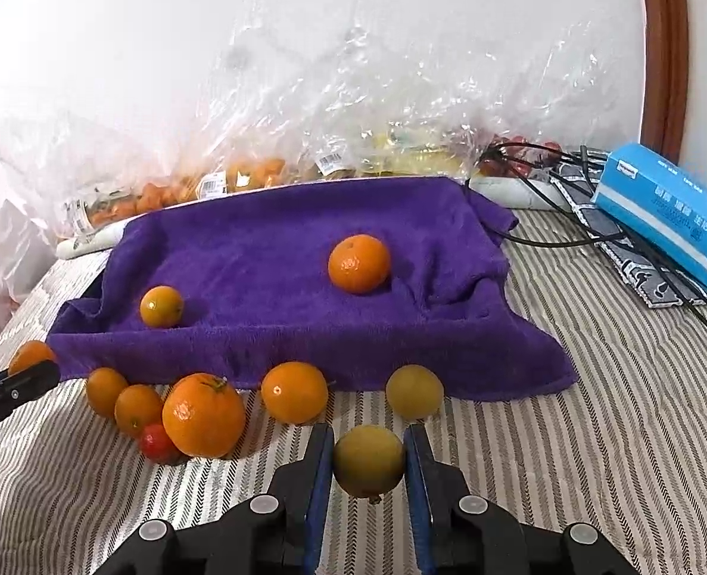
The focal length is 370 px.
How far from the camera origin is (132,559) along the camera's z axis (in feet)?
0.16

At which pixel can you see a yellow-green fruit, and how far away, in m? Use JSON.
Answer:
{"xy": [368, 459], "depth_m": 0.098}

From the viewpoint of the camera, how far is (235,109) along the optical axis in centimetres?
42.1

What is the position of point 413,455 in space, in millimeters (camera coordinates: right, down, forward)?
(17, 47, 95)

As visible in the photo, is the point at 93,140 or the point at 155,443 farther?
the point at 93,140

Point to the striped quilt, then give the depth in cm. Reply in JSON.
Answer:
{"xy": [630, 443], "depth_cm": 13.8}

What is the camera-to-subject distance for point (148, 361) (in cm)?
20.6

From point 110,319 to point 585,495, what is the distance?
0.36 metres

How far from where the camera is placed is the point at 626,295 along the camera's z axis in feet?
0.74

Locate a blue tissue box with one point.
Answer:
(678,216)

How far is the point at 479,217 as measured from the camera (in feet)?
0.99

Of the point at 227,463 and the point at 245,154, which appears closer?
the point at 227,463

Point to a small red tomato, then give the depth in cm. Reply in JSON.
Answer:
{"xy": [158, 443], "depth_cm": 15.9}

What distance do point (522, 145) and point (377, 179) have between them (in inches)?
6.38

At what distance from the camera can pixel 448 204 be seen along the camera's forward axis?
303mm

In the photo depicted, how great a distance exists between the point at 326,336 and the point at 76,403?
8.33 inches

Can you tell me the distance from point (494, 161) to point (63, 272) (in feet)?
1.89

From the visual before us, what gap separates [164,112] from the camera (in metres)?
0.42

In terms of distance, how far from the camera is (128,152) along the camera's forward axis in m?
0.44

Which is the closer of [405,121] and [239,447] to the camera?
[239,447]

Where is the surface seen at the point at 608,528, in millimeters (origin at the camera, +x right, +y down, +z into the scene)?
(115, 103, 108)
